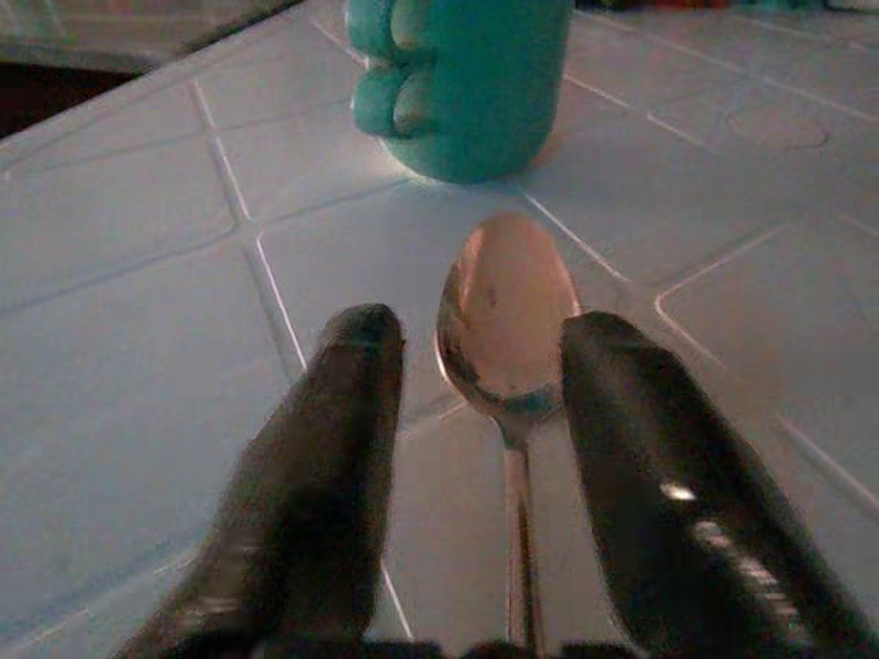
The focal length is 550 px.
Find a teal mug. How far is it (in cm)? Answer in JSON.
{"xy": [459, 96], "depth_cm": 18.6}
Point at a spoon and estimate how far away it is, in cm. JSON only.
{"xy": [508, 301], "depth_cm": 14.7}
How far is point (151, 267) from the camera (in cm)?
19.1
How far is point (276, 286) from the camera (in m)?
0.182
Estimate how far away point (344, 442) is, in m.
0.063
